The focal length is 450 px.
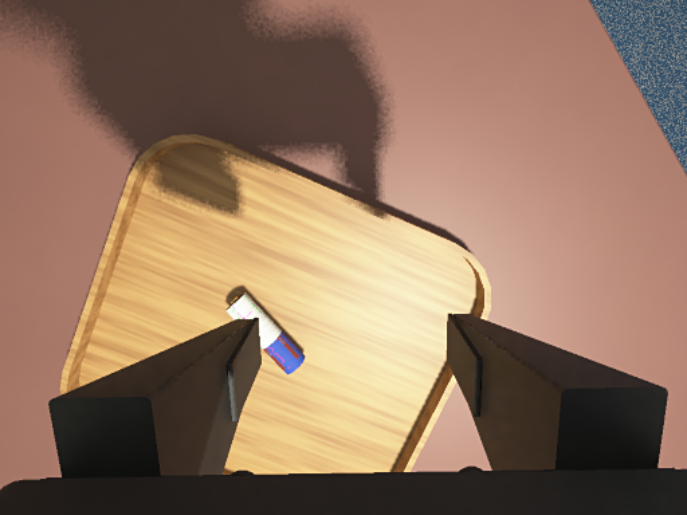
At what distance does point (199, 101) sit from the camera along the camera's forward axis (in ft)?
0.776

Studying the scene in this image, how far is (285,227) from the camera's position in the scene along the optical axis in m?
0.246

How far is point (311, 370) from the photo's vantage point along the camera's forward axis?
26.2cm

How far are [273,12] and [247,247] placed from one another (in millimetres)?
122

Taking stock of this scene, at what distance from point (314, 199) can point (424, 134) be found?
68mm

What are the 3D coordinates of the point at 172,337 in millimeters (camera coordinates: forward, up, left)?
(258, -46, 98)

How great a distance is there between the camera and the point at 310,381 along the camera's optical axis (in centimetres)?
26.4

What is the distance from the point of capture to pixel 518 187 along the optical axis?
0.808 ft

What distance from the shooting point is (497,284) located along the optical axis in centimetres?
25.7

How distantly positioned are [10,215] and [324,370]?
0.194m

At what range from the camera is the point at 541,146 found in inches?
9.54

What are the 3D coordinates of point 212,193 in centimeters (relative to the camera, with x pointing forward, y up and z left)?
(24.3, 3.4, 7.1)

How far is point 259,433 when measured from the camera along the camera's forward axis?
270 mm

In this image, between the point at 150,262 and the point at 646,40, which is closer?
the point at 150,262

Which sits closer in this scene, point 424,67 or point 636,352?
point 424,67

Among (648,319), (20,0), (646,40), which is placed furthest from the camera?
(646,40)

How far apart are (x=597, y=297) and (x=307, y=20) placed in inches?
8.67
